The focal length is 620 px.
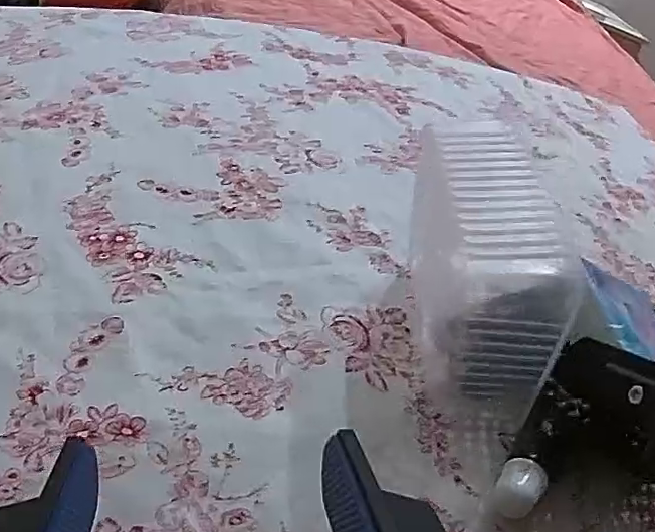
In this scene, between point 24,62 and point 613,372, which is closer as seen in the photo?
point 613,372

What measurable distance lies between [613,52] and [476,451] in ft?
6.39

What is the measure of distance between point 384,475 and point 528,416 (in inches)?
1.94

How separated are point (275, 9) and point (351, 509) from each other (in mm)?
1221

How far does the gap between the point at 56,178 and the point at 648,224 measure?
0.33 meters

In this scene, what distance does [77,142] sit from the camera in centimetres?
25.4

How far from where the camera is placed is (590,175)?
372 mm

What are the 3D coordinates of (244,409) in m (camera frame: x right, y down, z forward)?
(-0.024, 0.042, 0.178)

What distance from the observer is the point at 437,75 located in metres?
0.42

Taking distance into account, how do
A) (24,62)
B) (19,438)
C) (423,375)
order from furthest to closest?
(24,62), (423,375), (19,438)

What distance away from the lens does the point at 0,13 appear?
0.34 m

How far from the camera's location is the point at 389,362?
20.8cm

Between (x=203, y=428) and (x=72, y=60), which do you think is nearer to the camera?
(x=203, y=428)

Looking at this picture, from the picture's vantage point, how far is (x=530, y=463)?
17.4 cm

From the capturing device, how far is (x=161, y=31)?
1.186ft

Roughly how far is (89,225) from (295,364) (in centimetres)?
9.3

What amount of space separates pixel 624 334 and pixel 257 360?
0.390ft

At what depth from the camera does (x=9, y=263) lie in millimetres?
192

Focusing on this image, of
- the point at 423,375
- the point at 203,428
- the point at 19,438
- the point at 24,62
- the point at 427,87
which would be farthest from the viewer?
the point at 427,87

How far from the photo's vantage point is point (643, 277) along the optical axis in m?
0.30

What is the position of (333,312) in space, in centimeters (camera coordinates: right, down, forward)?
(0.2, 1.6, 21.8)

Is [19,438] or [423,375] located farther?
[423,375]

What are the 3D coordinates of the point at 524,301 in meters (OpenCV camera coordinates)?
(0.054, 0.009, 0.162)
